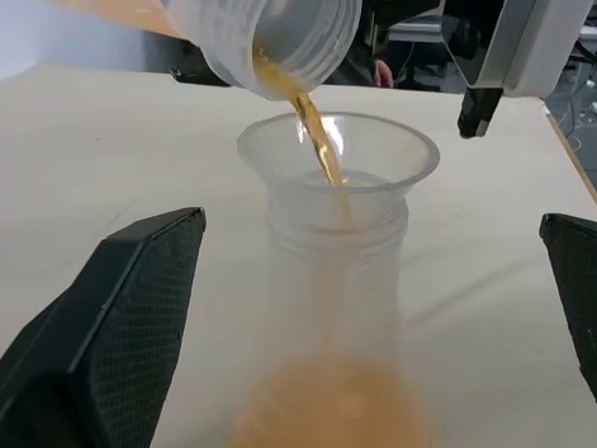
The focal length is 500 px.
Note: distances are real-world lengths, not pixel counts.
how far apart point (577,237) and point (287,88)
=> 112 millimeters.
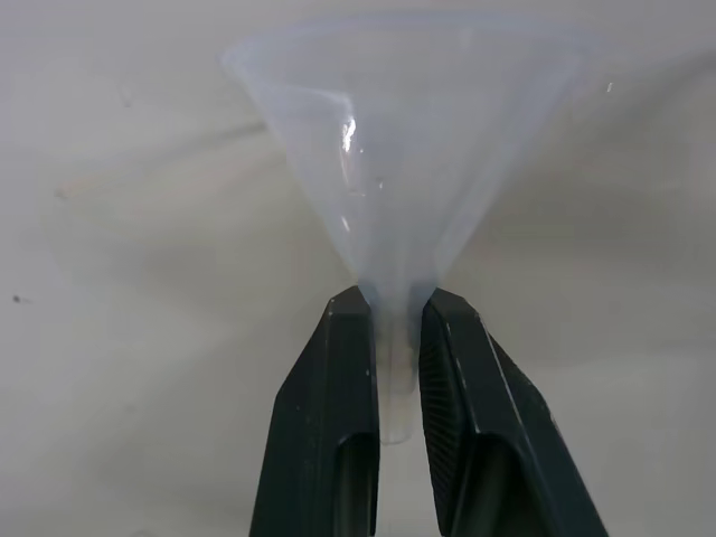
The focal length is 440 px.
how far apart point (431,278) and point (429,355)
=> 20 millimeters.
